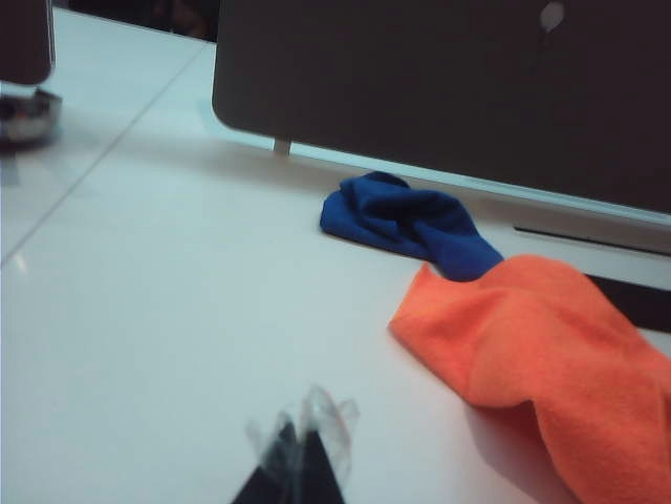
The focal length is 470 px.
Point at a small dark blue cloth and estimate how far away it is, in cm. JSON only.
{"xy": [375, 210], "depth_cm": 51.4}
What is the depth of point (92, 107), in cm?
66.9
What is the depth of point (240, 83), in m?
0.625
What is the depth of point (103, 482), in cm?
23.3
